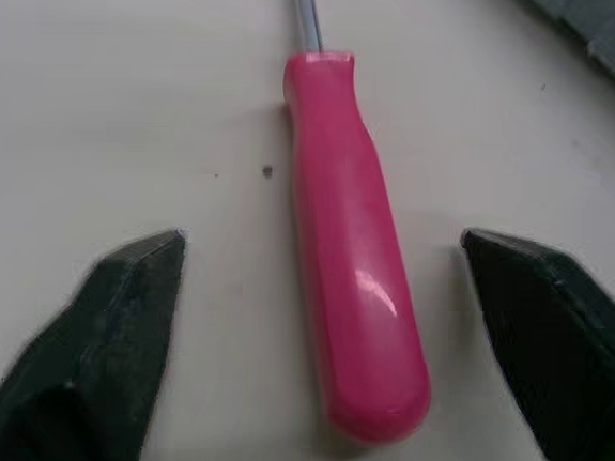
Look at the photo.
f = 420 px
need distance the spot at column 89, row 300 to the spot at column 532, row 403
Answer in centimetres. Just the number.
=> 7.6
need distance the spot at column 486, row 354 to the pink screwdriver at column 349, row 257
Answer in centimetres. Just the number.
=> 4.0
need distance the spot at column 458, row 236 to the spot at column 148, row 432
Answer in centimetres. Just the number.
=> 8.6
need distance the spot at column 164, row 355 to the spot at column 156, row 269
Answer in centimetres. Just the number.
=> 1.7
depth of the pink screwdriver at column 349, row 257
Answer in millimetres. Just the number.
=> 86
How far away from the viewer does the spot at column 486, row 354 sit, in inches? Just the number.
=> 3.7
